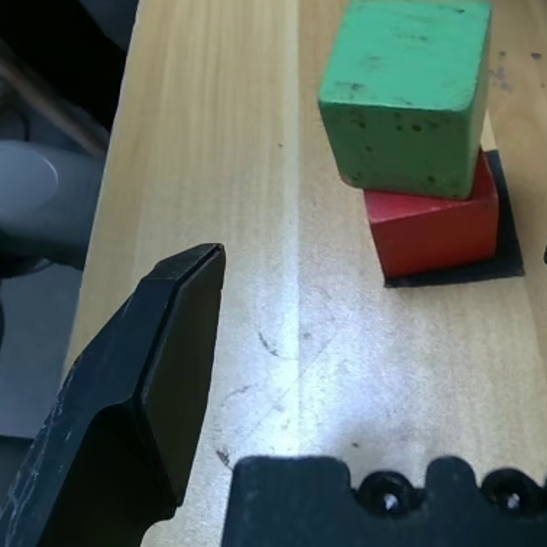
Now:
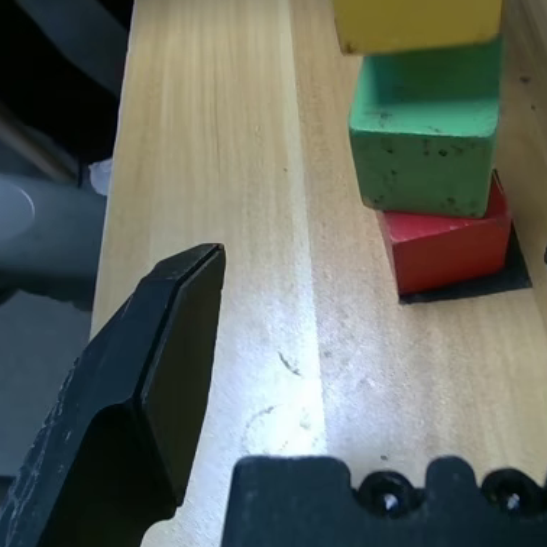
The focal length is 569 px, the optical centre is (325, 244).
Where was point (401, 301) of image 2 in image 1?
[387, 285]
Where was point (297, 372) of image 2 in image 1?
[275, 353]
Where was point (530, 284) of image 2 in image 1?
[522, 272]
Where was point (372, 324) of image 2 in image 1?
[355, 307]
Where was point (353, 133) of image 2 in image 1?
[322, 106]
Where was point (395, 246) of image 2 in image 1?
[374, 226]
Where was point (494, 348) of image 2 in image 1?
[478, 337]
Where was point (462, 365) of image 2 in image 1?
[444, 353]
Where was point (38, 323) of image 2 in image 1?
[72, 292]
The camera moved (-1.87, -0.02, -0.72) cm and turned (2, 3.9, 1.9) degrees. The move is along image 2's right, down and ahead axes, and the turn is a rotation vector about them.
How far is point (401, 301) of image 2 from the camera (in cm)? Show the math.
In image 1: (387, 285)
Lens distortion: small
Corrected for the turn = (387, 285) rotated by (-2, -3.9, -1.9) degrees = (350, 303)
Shift in x = 350 - 401 = -51 px
Pixels from centre = 350 - 325 = 25 px
Depth = (focal length * move right - pixels from centre * move ahead) / shift = (569 * (-1.87) - 25 * (-0.72)) / (-51) = (-1064.03 - (-18)) / (-51) = -1046.03 / (-51) = 20.5 cm
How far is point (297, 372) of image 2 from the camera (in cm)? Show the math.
In image 1: (275, 353)
Lens distortion: small
Corrected for the turn = (275, 353) rotated by (-2, -3.9, -1.9) degrees = (239, 377)
Shift in x = 239 - 297 = -58 px
Pixels from centre = 239 - 325 = -86 px
Depth = (focal length * move right - pixels from centre * move ahead) / shift = (569 * (-1.87) - (-86) * (-0.72)) / (-58) = (-1064.03 - 61.92) / (-58) = -1125.95 / (-58) = 19.4 cm
